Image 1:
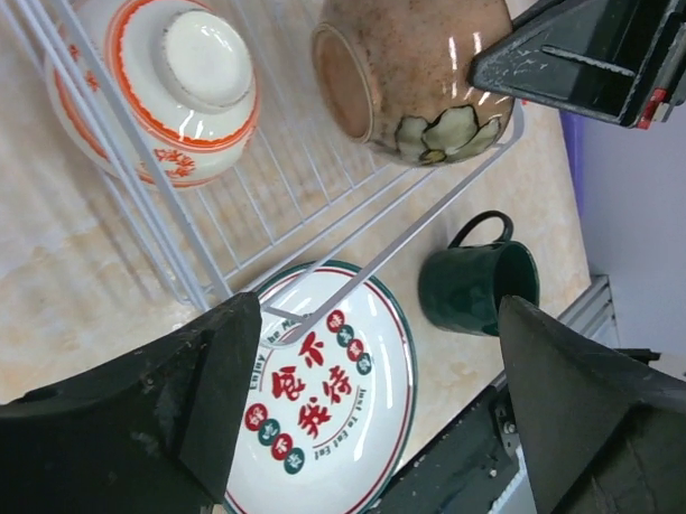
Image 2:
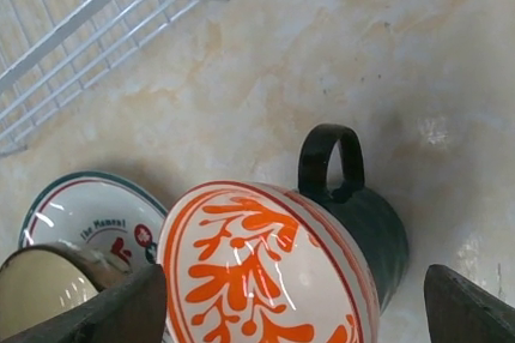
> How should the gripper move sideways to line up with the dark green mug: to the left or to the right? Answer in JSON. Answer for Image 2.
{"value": "right"}
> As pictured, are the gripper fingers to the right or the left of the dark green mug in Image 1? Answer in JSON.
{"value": "left"}
